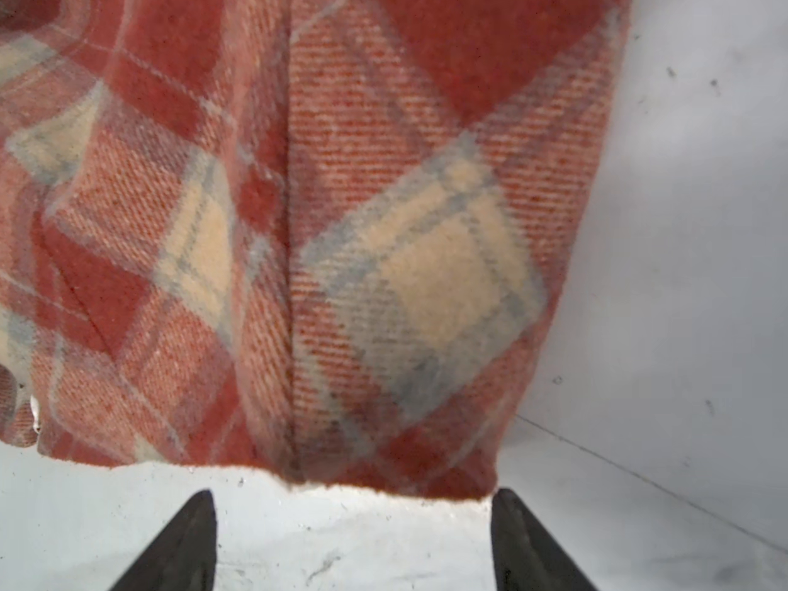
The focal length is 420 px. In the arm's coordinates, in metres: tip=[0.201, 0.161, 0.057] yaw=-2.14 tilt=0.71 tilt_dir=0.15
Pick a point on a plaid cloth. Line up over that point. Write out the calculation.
Plaid cloth: at (136, 121)
Spot straight below the gripper: (428, 449)
Error right in the picture ≈ -0.077 m
Error up in the picture ≈ 0.096 m
Picture right, in the arm's axes = (cos(yaw), sin(yaw)) = (cos(-2.14), sin(-2.14)) = (-0.539, -0.842)
Picture up, in the arm's axes = (-sin(yaw), cos(yaw)) = (0.842, -0.539)
Move = error right × picture right + error up × picture up = -0.077 × (-0.539, -0.842) + 0.096 × (0.842, -0.539) = (0.122, 0.013) m
Target = tip + move = (0.201, 0.161) + (0.122, 0.013) = (0.323, 0.174) m
Length of the move = √(0.122² + 0.013²) = 0.123 m
Already lined up (within 0.02 m)? 0.123 ≥ 0.02, so no
